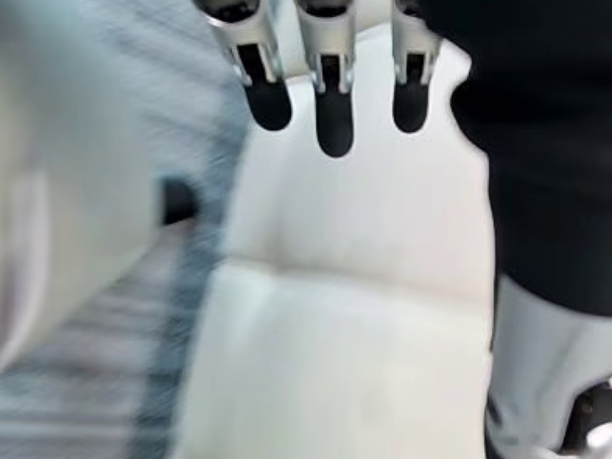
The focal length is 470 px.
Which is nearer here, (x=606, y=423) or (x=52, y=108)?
(x=606, y=423)

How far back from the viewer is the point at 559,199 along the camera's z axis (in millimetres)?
56

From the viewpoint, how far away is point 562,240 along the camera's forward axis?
58 mm

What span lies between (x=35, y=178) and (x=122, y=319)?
380 millimetres

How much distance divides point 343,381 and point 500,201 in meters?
0.232

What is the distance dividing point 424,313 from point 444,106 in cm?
13.4

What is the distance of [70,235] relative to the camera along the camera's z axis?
26.5 centimetres

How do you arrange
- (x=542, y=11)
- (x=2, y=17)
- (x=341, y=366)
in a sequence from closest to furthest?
(x=542, y=11), (x=2, y=17), (x=341, y=366)

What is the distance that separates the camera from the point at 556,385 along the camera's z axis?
6.9 centimetres

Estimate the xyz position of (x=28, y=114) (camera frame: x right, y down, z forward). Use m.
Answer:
(-0.116, -0.049, 0.224)

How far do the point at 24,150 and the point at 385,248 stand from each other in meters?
0.186

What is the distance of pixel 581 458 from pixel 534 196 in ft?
0.163

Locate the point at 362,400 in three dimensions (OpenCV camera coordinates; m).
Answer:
(0.033, 0.099, 0.272)

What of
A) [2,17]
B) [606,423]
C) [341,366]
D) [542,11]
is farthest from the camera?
[341,366]

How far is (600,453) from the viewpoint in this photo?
75 mm

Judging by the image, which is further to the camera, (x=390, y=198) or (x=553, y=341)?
(x=390, y=198)

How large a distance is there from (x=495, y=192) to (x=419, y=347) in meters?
0.227

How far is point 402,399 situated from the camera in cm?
27.1

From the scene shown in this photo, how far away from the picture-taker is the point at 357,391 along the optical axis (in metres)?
0.274

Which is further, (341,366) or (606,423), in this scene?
(341,366)

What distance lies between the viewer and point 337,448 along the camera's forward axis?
27.0 centimetres

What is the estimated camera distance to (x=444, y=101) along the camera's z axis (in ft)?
0.974

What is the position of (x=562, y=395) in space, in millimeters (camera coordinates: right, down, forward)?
(40, 26, 69)
